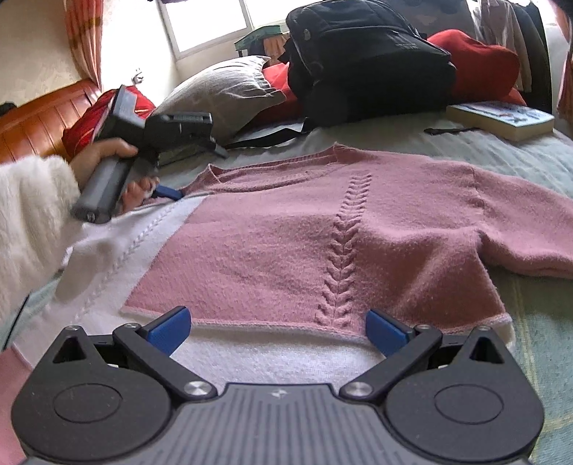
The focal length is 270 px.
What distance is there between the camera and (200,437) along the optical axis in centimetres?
3.6

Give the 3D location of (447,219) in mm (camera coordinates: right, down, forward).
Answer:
(122, -11, 181)

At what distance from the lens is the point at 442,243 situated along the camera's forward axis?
13.4 centimetres

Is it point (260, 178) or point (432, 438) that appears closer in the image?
point (432, 438)

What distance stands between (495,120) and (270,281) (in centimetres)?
49.8

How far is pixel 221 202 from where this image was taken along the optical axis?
305 mm

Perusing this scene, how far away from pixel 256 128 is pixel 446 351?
617 millimetres

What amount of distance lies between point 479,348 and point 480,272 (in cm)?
5.6

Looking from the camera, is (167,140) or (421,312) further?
(167,140)

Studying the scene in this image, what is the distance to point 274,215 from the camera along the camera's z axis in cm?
24.8

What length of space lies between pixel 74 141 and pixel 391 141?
45.43 inches

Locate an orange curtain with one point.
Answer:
[83, 29]

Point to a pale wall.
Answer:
(29, 44)

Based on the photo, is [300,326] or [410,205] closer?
[300,326]

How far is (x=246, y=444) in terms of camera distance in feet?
0.116

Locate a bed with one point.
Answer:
(544, 167)

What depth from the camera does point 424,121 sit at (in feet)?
1.440

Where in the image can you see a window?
[208, 18]

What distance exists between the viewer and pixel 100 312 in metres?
0.195

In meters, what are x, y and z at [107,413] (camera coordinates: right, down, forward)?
(-0.035, 0.035, 0.036)

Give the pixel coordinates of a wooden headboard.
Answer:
(44, 117)

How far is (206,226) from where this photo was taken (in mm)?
264
